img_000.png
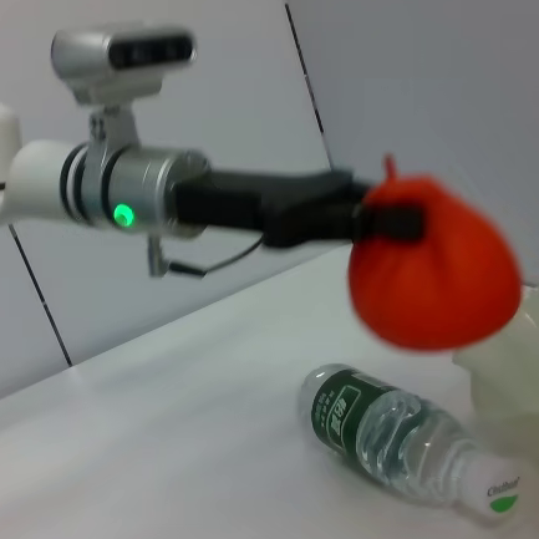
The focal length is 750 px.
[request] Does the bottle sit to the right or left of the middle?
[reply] Right
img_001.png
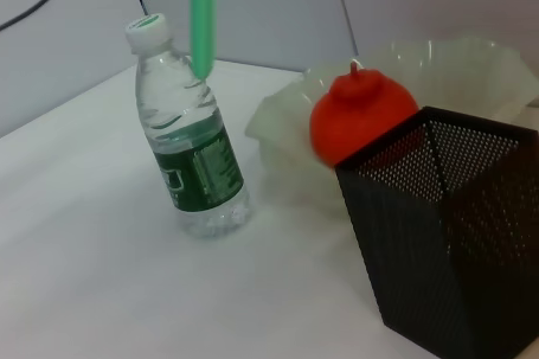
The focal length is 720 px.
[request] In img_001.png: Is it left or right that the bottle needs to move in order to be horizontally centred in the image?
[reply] Right
